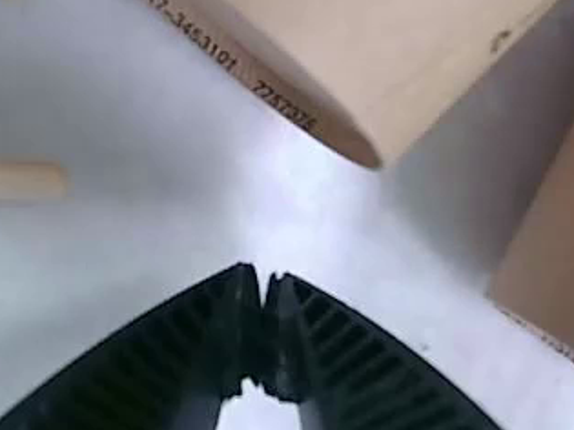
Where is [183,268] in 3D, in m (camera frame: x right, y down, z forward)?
(-0.020, 0.010, 0.162)

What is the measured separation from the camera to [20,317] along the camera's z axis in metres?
0.159

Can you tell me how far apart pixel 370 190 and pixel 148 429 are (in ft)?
0.294

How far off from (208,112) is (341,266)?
4.4cm

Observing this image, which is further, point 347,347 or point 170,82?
point 170,82

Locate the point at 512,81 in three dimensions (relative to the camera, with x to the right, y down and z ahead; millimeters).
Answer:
(51, -30, 182)

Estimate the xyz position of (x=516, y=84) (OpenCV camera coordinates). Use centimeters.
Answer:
(5.2, -2.9, 18.2)

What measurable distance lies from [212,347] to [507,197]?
9.4 centimetres

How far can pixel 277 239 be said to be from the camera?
172 millimetres

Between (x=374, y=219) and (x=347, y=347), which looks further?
(x=374, y=219)

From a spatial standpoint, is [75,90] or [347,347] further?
[75,90]

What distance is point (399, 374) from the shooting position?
105 mm

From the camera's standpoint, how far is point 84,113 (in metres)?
0.157

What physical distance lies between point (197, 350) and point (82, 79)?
0.219 ft

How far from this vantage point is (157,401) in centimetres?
10.3

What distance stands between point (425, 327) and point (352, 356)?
79 mm

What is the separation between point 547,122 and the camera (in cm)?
18.5

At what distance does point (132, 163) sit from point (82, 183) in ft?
0.033

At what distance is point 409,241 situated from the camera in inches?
7.09

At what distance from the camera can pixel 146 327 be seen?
0.380 ft

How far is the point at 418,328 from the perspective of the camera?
0.183 metres
